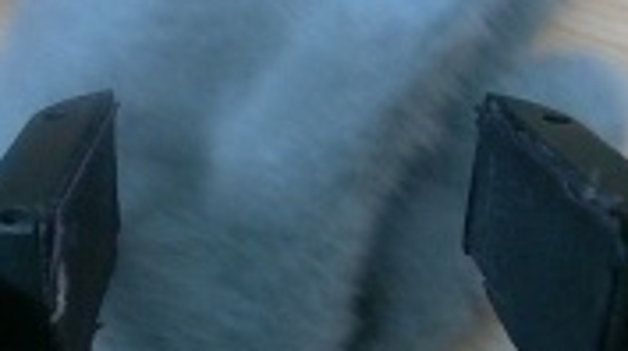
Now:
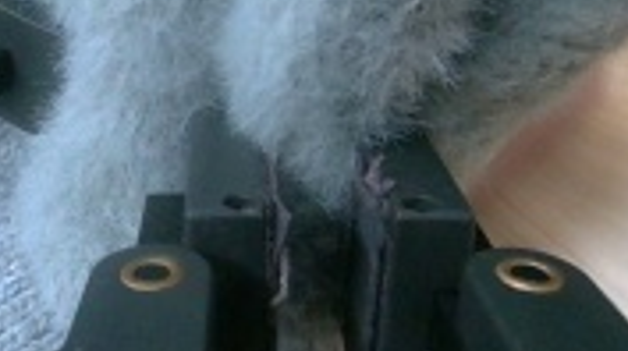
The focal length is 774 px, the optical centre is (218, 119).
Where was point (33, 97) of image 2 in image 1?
moved
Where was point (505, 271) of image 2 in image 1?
on the gripper
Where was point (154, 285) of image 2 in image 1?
on the gripper
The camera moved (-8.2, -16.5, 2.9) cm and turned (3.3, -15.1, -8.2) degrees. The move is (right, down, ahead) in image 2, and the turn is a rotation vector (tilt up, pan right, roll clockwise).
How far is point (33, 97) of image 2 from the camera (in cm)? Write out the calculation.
Same point in image 1: it moved, so can't triangulate
Depth by eye ~ 13.5 cm
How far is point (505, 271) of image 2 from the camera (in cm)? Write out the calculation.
Same point in image 1: it moves with the camera, so can't triangulate
Depth by eye ~ 7.3 cm
